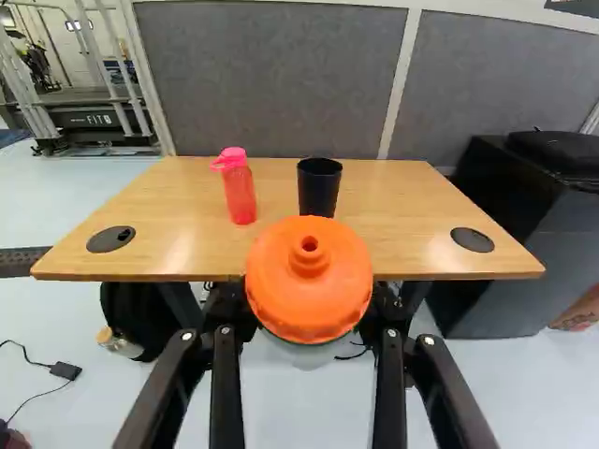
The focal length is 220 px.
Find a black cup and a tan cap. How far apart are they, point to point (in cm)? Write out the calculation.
Black cup: at (319, 191), depth ≈ 42.2 cm
Tan cap: at (105, 335), depth ≈ 76.7 cm
Offset across the image ≈ 85.2 cm
Depth offset = 76.7 - 42.2 = 34.5 cm
Straight-line distance = √(offset across the image² + depth offset²) = √(85.2² + 34.5²) = 91.9 cm
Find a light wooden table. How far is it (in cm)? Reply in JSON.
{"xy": [178, 220], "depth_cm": 56.4}
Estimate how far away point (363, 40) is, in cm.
70.6
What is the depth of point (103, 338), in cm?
76.1
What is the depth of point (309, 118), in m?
0.845
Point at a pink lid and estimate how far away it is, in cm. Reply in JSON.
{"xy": [232, 156], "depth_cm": 46.0}
